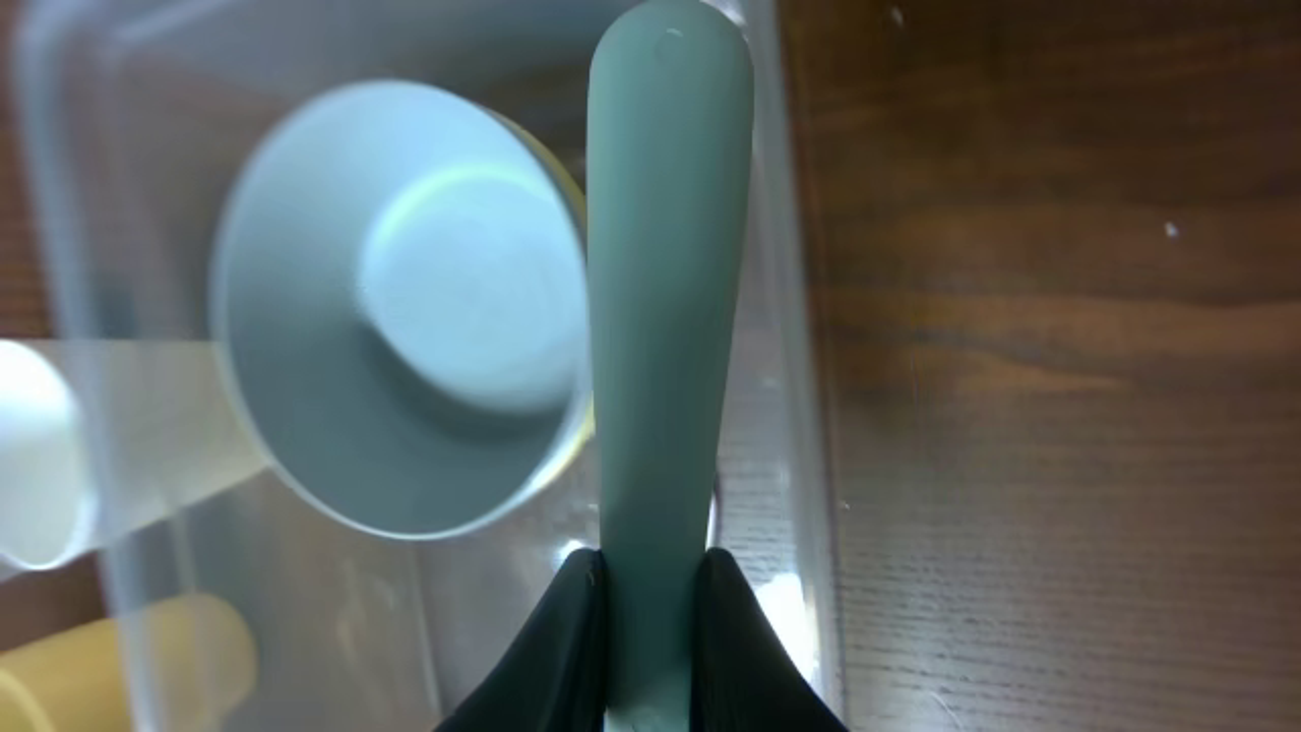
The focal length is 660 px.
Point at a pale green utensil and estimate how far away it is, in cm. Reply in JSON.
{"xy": [671, 98], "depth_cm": 6.6}
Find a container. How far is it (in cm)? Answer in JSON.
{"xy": [159, 80], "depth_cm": 27.8}
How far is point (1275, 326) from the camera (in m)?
0.16
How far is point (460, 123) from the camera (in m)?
0.18
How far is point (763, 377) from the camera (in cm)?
20.5
